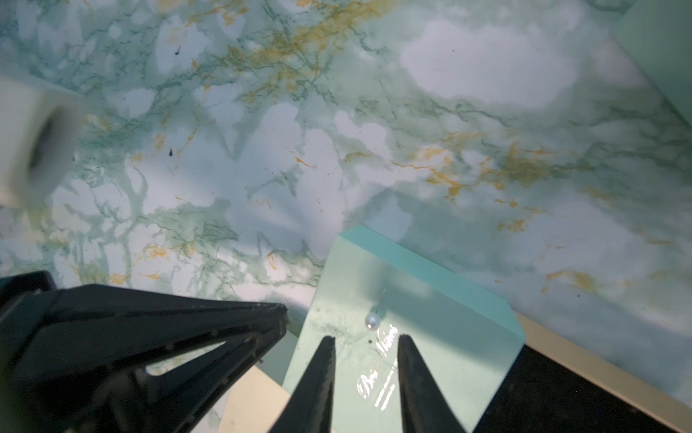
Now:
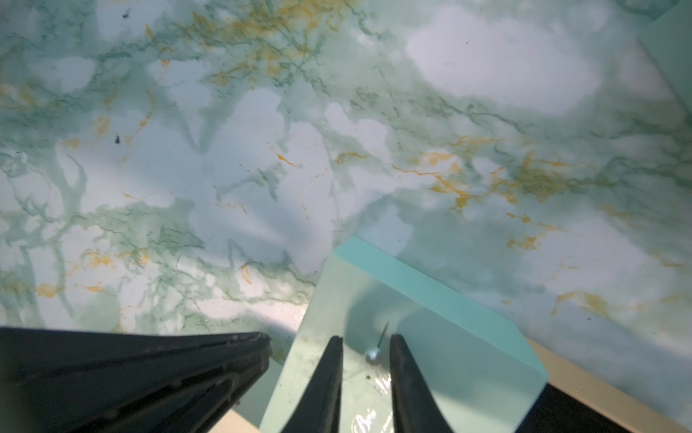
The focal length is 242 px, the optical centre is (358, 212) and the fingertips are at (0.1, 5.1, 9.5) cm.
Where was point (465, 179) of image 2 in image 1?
[456, 170]
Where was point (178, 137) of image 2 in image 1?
[216, 148]
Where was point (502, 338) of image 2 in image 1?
[487, 308]
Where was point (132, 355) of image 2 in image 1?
[182, 309]
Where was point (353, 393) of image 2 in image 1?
[358, 355]
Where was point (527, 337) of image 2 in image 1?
[517, 312]
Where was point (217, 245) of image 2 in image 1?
[248, 237]
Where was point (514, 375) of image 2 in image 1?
[497, 339]
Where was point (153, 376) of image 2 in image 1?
[197, 324]
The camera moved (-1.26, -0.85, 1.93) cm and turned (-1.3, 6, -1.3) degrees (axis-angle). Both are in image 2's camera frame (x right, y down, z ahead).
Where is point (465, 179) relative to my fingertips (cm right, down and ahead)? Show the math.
Match in image 1: (456, 170)
Lens distortion: small
Corrected for the turn = (456, 170) rotated by (1.3, -6, 1.3) degrees = (429, 168)
Disparity in x = 429 − 465 = -36 px
Pixels from centre = 429 − 358 = 71 px
Depth = (focal length × move right − pixels from centre × move ahead) / disparity = (242 × (-1.26) − 71 × 1.93) / (-36) = (-304.92 − 137.03) / (-36) = -441.95 / (-36) = 12.3 cm
Right of the camera ≈ 5.4 cm
Down from the camera ≈ -1.5 cm
From the fingertips = (right, down, depth) − fingertips = (5.4, -1.5, 12.3) − (0.1, 5.1, 9.5) = (5.3, -6.6, 2.8) cm
Between the fingers? no
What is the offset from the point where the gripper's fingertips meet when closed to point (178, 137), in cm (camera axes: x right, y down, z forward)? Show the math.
Match in image 1: (216, 148)
Lens distortion: small
Corrected for the turn = (216, 148) rotated by (1.3, -6, 1.3) degrees = (180, 133)
Disparity in y = 133 − 137 = -4 px, too small to triangulate
Depth by eye ≈ 16.0 cm
Right of the camera ≈ -12.1 cm
Down from the camera ≈ -4.6 cm
From the fingertips = (right, down, depth) − fingertips = (-12.1, -4.6, 16.0) − (0.1, 5.1, 9.5) = (-12.2, -9.7, 6.5) cm
Between the fingers? no
